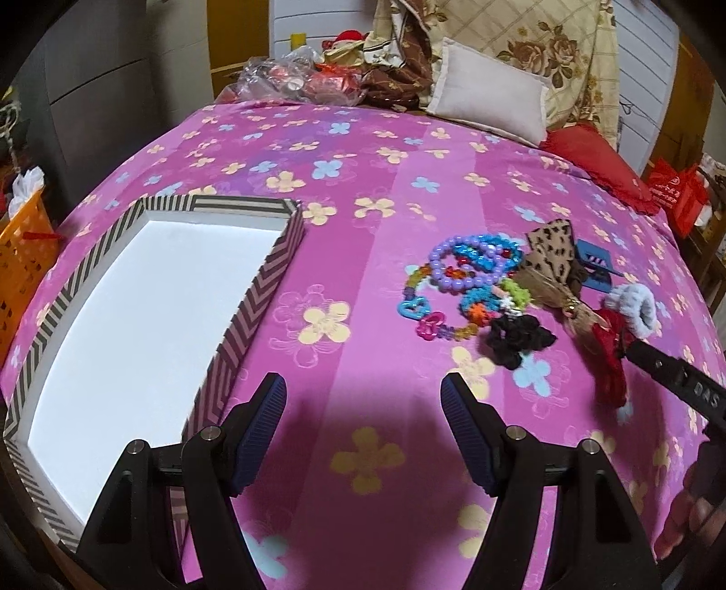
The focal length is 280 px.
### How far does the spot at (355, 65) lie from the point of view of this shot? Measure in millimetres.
680 millimetres.

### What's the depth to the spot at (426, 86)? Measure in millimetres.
655 millimetres.

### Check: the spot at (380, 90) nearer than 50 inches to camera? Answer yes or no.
Yes.

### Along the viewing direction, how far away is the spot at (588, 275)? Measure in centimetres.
21.3 centimetres.

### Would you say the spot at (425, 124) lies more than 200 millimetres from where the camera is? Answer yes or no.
Yes.

